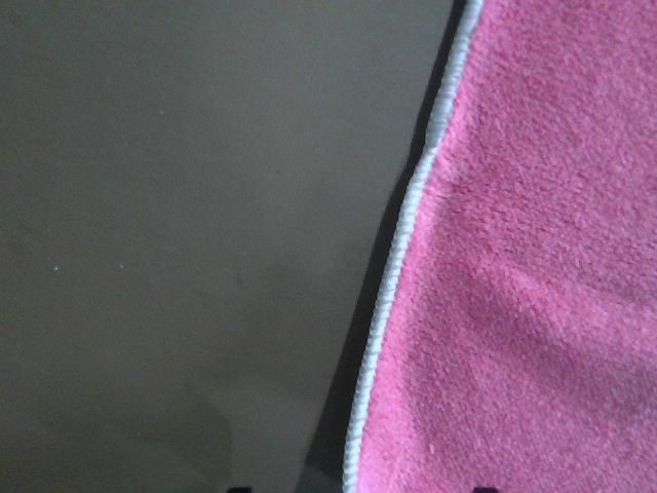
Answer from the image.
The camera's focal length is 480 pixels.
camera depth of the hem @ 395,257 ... 167 mm.
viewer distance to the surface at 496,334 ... 171 mm.
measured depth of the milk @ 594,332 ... Not in this picture.
